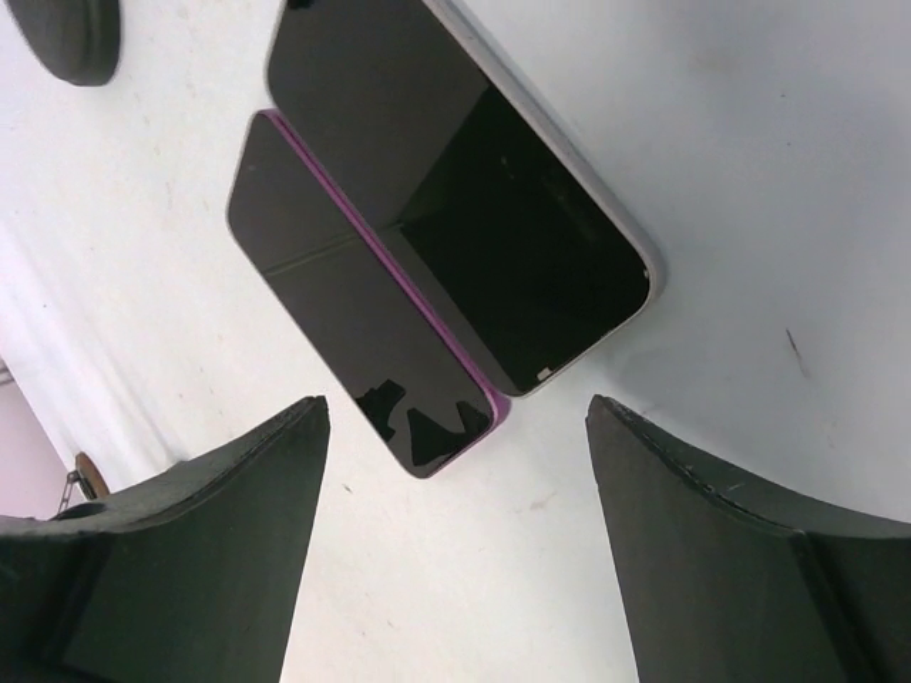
Question: What about the phone near (416, 384), within 3.3 centimeters of the jaw tips? Return a boolean.
Answer: false

